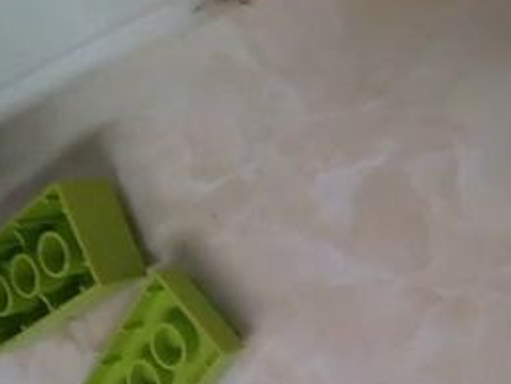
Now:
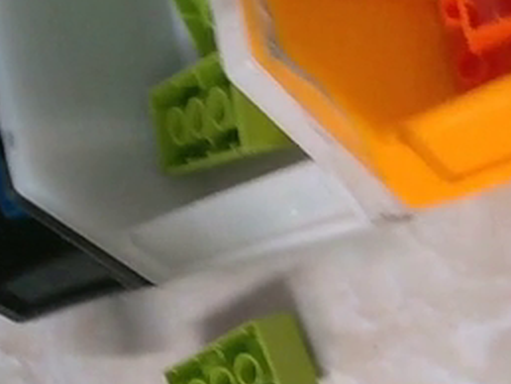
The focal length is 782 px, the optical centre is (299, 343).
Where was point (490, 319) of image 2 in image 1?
[356, 159]
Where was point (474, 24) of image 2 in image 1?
out of view
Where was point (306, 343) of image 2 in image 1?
[130, 221]
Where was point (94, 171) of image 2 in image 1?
out of view
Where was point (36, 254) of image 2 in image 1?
out of view
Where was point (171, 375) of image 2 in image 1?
out of view
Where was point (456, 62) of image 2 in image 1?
out of view
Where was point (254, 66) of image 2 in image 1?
out of view
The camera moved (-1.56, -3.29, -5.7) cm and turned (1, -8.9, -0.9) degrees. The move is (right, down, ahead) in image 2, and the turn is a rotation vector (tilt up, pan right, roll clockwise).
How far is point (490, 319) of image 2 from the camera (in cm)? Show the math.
In image 1: (356, 159)
Lens distortion: small
With the camera's turn undone = (356, 159) rotated by (-1, 8.9, 0.9) degrees = (483, 171)
Disparity in y = 171 − 319 = -148 px
Pixels from centre = 171 − 343 = -172 px
Depth = (focal length × move down − pixels from centre × move ahead) / disparity = (782 × (-3.29) − (-172) × (-5.7)) / (-148) = (-2572.78 − 980.4) / (-148) = -3553.18 / (-148) = 24.0 cm
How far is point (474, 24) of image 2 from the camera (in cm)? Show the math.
In image 1: out of view, so can't triangulate
Depth ≈ 18.1 cm
